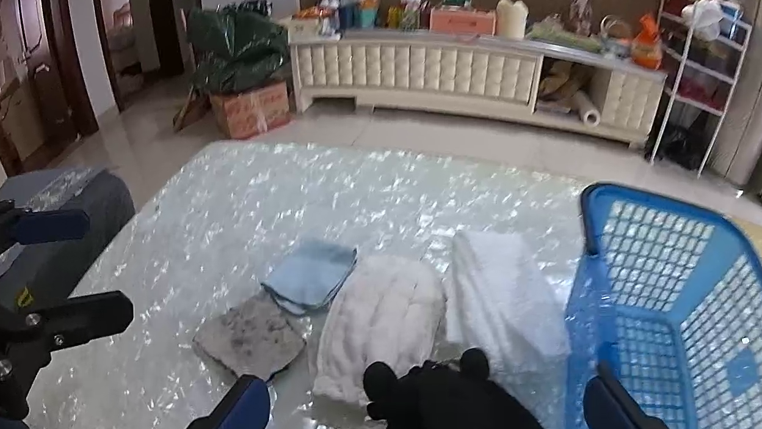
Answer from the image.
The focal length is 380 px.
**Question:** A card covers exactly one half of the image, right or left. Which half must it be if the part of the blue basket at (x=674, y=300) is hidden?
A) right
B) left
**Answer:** A) right

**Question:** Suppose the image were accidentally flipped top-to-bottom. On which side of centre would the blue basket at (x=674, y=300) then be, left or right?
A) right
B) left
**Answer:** A) right

